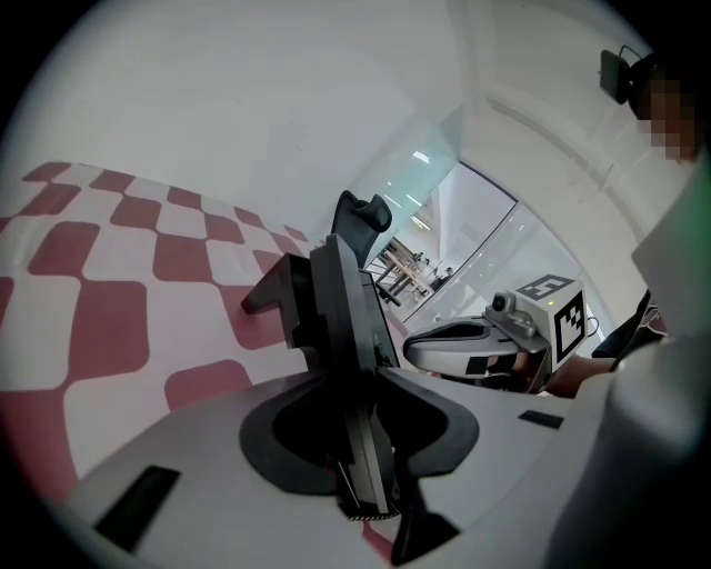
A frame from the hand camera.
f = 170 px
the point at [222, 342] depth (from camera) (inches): 4.6
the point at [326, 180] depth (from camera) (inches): 39.6
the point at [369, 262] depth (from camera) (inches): 89.2
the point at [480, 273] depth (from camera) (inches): 66.1
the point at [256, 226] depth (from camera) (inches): 12.4
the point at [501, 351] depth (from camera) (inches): 4.5
